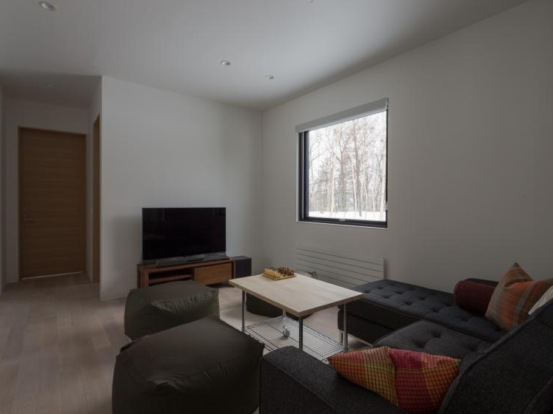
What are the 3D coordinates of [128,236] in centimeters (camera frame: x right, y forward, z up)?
(-188, 401, -37)

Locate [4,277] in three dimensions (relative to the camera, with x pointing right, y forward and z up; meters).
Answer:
(-3.94, 4.62, -1.02)

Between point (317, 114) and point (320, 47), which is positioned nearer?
point (320, 47)

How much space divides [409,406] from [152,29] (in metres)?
3.19

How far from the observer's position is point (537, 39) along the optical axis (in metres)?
2.22

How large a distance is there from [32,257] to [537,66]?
658 centimetres

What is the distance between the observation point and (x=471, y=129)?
2569mm

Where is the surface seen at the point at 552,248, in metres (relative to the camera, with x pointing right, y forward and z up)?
(1.97, 2.16, -0.30)

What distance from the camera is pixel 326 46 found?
9.71 feet

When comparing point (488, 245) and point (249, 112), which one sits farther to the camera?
point (249, 112)

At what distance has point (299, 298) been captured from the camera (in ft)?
7.22

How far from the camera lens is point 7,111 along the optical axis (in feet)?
15.2

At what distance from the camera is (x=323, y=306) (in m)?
2.04

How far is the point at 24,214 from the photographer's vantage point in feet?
16.0

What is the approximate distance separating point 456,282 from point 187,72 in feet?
11.7

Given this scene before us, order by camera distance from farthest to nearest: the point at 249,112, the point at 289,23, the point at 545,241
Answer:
the point at 249,112
the point at 289,23
the point at 545,241

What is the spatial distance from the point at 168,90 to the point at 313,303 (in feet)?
11.6

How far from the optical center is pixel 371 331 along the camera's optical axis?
2.35m

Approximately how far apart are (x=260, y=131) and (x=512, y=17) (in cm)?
355

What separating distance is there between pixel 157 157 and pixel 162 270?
1494 mm

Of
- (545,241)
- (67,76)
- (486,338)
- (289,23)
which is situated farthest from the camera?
(67,76)

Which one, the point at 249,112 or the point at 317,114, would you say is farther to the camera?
the point at 249,112

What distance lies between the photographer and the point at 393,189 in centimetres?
319
